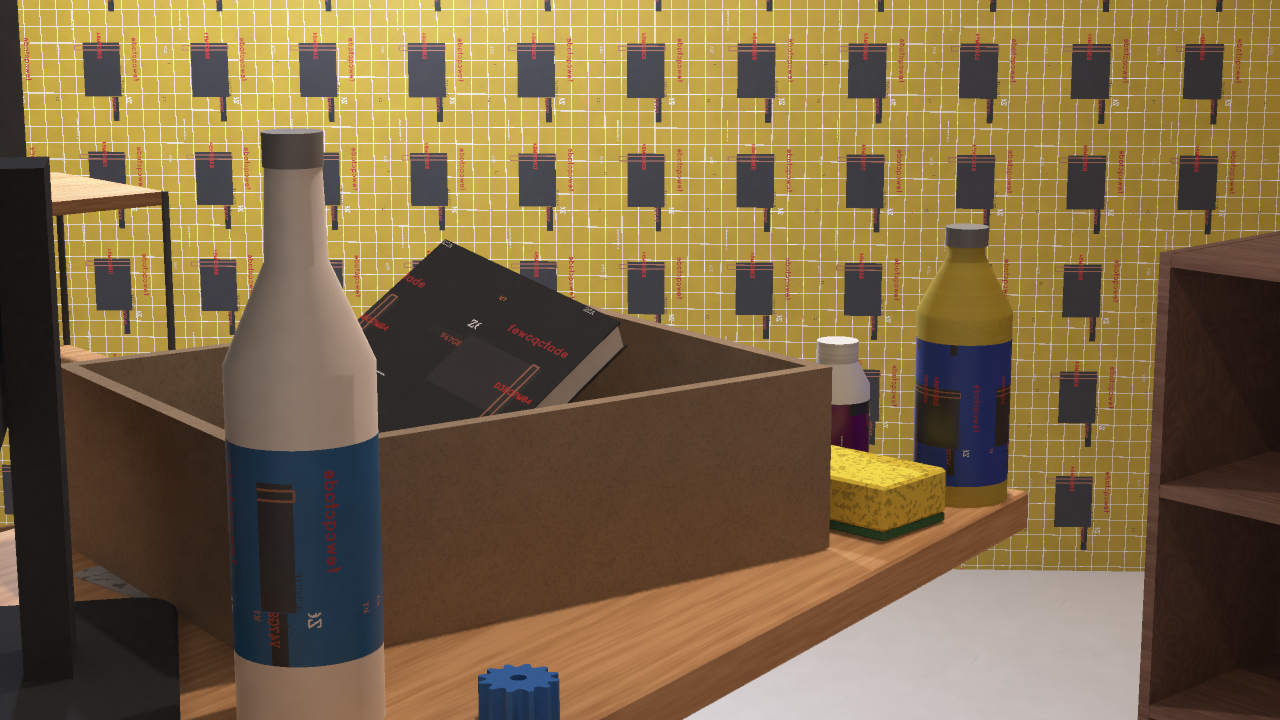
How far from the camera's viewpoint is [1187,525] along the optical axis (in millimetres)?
2724

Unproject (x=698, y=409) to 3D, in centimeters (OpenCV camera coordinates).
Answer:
(3.6, 3.0, 131.5)

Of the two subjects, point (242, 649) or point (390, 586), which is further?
point (390, 586)

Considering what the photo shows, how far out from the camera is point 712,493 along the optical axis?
4.372 ft

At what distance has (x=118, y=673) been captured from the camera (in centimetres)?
114.1

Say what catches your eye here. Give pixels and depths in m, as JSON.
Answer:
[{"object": "bottle", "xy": [964, 373], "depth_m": 1.476}]

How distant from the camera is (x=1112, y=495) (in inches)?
168.42

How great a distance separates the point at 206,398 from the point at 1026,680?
250.4cm

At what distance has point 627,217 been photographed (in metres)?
4.213

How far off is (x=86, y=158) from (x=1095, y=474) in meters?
2.094

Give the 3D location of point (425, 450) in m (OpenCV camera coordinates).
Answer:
(-0.120, 0.051, 1.205)

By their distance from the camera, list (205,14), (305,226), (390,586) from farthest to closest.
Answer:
(205,14) → (390,586) → (305,226)

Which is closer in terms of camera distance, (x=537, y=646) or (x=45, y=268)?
(x=45, y=268)

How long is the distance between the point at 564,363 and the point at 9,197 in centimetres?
40.0

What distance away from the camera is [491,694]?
3.543 ft

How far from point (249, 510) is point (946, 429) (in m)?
0.594

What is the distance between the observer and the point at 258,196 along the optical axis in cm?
424.1

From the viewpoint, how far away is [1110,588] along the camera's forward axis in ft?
13.774
